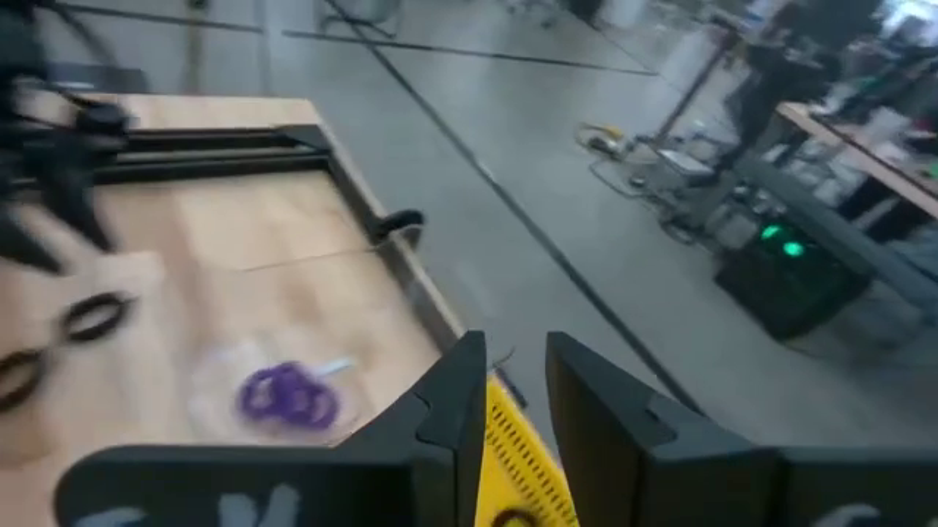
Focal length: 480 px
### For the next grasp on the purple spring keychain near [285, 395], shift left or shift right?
left

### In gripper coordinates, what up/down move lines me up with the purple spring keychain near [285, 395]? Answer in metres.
Move 0.186 metres down.

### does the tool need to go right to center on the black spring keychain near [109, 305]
no

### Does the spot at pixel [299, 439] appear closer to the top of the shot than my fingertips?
No.

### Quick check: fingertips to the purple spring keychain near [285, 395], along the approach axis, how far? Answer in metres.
Around 0.239 metres to go.

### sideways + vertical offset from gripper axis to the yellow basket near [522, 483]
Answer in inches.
The gripper should go 1.4 inches right and 10.8 inches down.

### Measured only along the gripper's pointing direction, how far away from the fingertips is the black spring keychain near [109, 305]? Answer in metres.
About 0.276 metres, forward only.

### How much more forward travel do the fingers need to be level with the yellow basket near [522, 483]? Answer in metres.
0.233 metres along the approach axis.

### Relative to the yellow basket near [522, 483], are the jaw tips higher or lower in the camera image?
In the camera image, the jaw tips appear higher than the yellow basket near [522, 483].

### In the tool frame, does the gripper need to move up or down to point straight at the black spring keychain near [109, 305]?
Move down.

